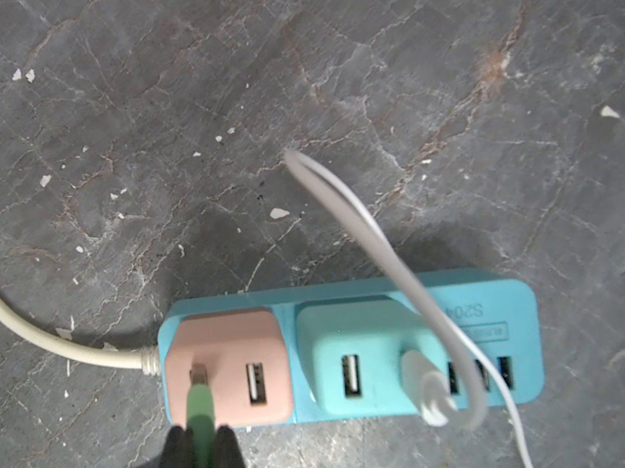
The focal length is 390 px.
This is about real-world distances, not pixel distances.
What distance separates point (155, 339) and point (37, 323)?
63 mm

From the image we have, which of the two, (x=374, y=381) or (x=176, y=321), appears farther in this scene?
(x=176, y=321)

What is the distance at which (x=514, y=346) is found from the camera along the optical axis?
192 mm

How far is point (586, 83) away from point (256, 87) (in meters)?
0.158

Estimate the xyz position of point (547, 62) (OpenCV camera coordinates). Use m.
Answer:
(0.108, -0.078, 0.225)

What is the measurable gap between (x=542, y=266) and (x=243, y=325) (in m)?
0.156

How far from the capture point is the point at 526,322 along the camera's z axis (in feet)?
0.630

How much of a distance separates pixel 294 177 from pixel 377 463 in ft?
0.461

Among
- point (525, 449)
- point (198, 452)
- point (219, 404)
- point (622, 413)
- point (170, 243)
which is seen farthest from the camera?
point (622, 413)

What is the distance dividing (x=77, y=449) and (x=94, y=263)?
0.092 metres

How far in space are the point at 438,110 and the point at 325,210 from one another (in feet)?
0.235

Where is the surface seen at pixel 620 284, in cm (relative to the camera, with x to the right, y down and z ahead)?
(14.1, 2.2, 23.6)

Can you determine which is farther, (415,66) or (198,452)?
(415,66)

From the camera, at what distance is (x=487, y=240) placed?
0.222 m

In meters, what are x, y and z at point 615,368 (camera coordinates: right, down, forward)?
(0.139, 0.060, 0.237)

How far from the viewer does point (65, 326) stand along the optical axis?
0.181 meters

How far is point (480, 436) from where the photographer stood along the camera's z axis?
225 mm

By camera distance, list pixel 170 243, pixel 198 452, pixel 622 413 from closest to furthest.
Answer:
pixel 198 452
pixel 170 243
pixel 622 413

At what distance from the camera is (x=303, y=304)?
0.570ft

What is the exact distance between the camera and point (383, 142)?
0.210 metres

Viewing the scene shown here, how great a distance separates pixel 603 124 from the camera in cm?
23.1

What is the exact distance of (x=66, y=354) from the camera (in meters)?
0.174
